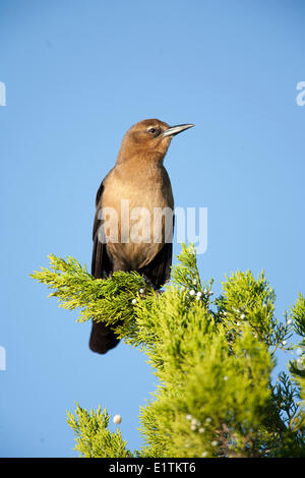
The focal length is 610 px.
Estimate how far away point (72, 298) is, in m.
0.47
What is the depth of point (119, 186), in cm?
60.5
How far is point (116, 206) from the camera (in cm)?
59.9
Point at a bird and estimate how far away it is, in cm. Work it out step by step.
Pixel: (118, 207)
Edges: (106, 352), (155, 118)
Span in pixels = √((155 - 106)² + (352 - 118)²) = 239 px
True span ≈ 24.0 cm
Distance from the camera = focal length · true span / span in pixels = 610 · 24.0 / 239 = 61.3 cm
